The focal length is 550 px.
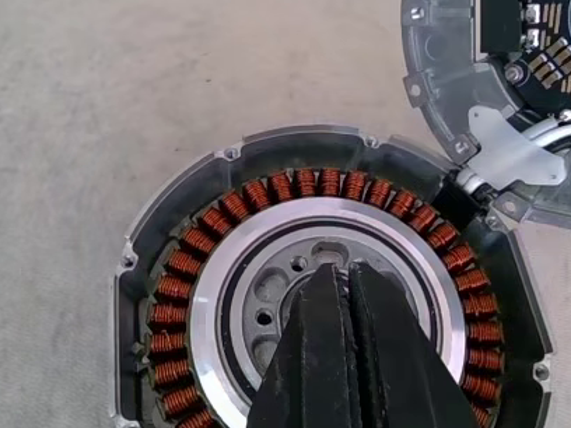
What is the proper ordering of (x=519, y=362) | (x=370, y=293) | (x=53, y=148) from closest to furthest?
(x=370, y=293) < (x=519, y=362) < (x=53, y=148)

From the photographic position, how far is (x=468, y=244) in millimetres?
121

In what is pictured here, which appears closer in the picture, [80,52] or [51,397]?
[51,397]

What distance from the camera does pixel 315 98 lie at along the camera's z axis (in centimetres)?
16.6

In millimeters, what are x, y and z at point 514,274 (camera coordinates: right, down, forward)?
(47, 12, 112)

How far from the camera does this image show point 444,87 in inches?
4.43

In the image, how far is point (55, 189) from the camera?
0.142 m

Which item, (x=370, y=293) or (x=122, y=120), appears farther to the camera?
(x=122, y=120)

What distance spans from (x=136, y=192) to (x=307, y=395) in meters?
0.093

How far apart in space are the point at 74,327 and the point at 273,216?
5.4 cm

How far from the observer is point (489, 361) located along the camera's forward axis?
0.107 m

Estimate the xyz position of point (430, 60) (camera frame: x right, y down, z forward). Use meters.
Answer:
(0.030, -0.032, 0.112)

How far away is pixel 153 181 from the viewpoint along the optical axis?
5.75 inches

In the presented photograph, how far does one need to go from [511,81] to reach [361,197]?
0.129ft

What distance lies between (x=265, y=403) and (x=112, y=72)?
0.124 metres

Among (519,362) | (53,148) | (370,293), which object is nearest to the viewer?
(370,293)

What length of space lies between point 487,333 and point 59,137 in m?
0.119

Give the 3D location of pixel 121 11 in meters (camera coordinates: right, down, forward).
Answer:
(-0.053, -0.065, 0.172)

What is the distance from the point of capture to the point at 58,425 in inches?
4.63

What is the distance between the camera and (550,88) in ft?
0.342

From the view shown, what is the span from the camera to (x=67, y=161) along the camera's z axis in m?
0.146
